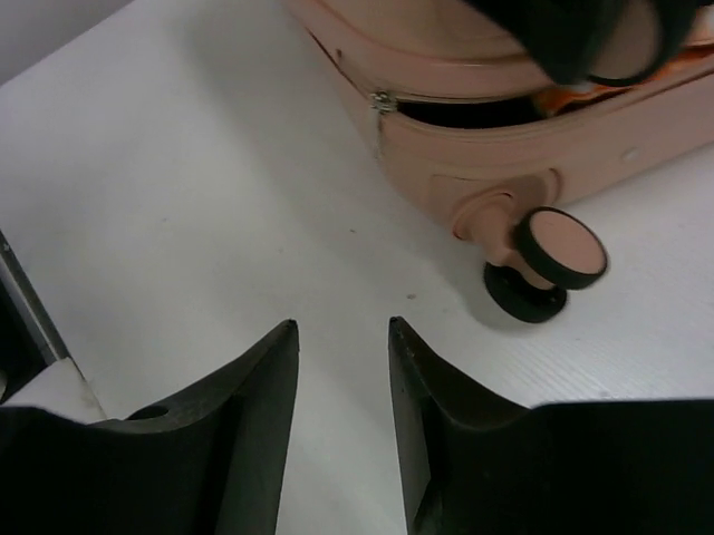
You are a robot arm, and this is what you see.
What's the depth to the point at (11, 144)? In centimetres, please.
45.0 centimetres from the camera.

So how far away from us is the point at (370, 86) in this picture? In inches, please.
About 8.8 inches from the camera.

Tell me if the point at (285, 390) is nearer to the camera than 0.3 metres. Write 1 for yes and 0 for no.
1

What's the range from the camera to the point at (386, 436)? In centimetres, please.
26.1 centimetres.

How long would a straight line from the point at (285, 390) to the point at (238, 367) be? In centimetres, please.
Just about 2.1 centimetres.

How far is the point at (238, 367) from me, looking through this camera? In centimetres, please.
The depth is 10.0 centimetres.

